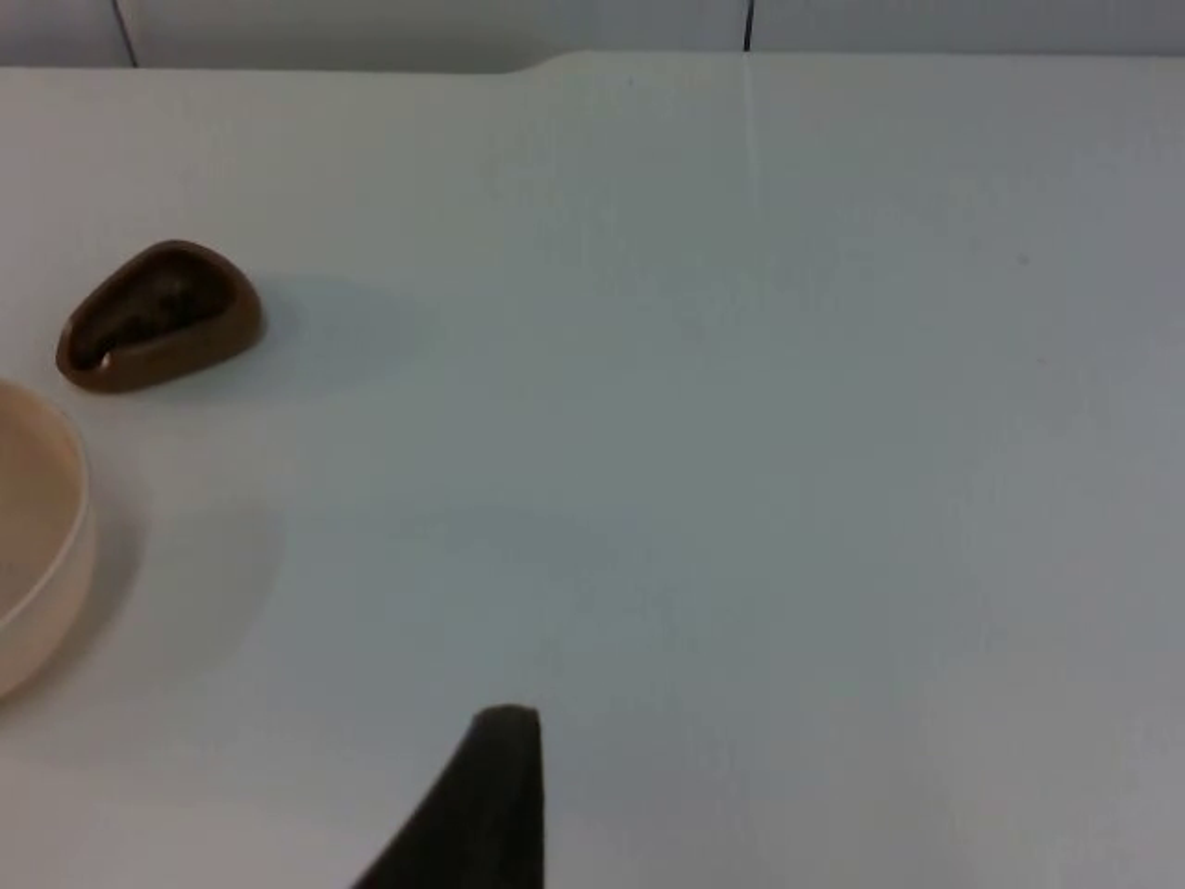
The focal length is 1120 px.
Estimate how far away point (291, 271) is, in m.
0.586
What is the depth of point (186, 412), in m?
0.521
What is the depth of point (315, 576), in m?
0.460
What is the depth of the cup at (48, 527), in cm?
43.8
